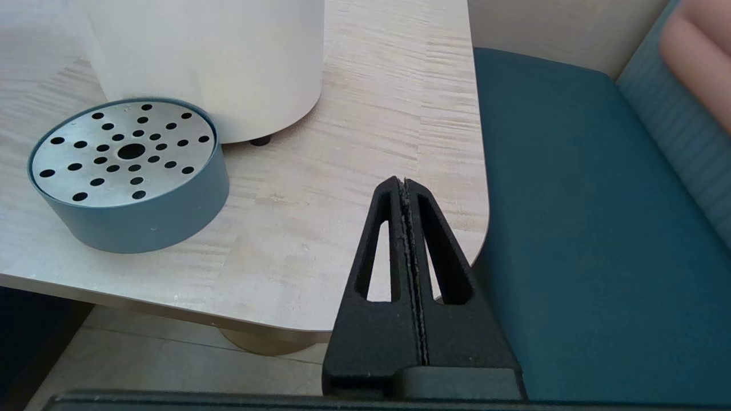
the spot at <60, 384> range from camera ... 0.890 m
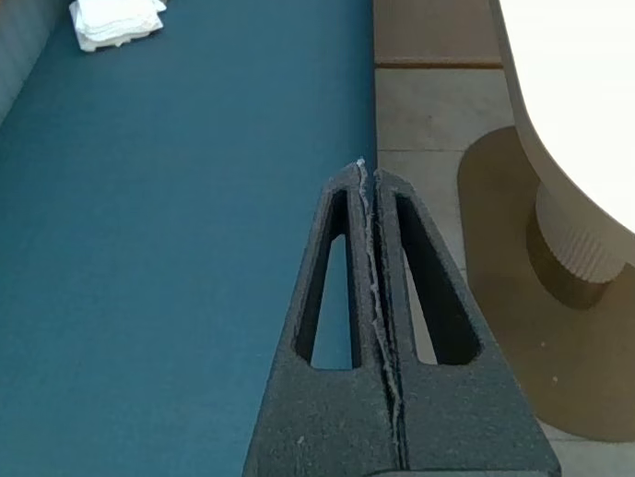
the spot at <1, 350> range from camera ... 0.561 m
